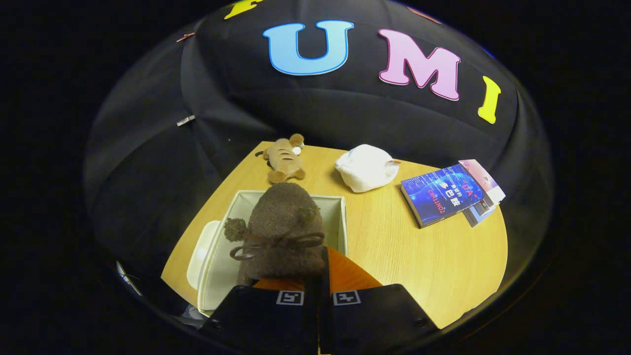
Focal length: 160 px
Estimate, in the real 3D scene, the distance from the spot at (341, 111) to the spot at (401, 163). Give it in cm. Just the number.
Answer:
33.4
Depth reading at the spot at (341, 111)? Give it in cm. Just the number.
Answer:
57.7
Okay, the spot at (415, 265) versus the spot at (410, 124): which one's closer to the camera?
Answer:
spot at (415, 265)
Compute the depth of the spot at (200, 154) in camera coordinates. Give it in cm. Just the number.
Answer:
69.4
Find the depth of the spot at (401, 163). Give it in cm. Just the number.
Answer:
58.0
